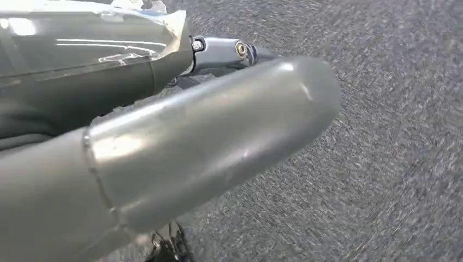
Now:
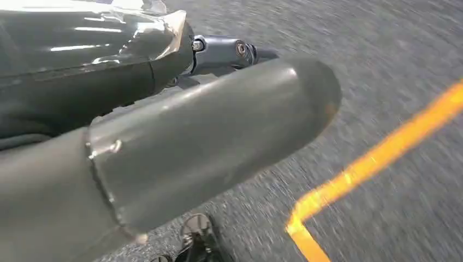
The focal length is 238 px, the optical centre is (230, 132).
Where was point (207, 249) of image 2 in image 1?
[175, 256]
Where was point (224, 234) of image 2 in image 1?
[192, 239]
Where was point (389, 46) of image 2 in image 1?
[361, 69]
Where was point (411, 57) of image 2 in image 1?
[380, 81]
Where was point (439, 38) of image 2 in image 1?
[405, 66]
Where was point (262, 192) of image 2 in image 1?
[232, 200]
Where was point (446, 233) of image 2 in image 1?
[395, 248]
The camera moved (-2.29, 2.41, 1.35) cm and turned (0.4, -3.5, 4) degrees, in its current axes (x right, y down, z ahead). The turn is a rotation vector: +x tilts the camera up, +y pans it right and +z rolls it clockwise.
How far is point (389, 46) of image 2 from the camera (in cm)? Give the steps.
Match in image 1: (361, 69)
Lens distortion: small
With the camera's turn undone = (361, 69) rotated by (-0.4, 3.5, -4) degrees = (375, 59)
Parallax in x = 375 - 389 = -14 px
Pixels from centre = 375 - 230 = 145 px
Depth = (focal length · move right - pixels from centre · move ahead) / parallax = (238 · (-2.29) - 145 · 1.35) / (-14) = (-545.02 - 195.75) / (-14) = -740.77 / (-14) = 52.9 cm
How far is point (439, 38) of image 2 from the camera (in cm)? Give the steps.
Match in image 1: (405, 66)
Lens distortion: small
With the camera's turn undone = (405, 66) rotated by (-0.4, 3.5, -4) degrees = (423, 52)
Parallax in x = 423 - 439 = -16 px
Pixels from centre = 423 - 230 = 193 px
Depth = (focal length · move right - pixels from centre · move ahead) / parallax = (238 · (-2.29) - 193 · 1.35) / (-16) = (-545.02 - 260.55) / (-16) = -805.57 / (-16) = 50.3 cm
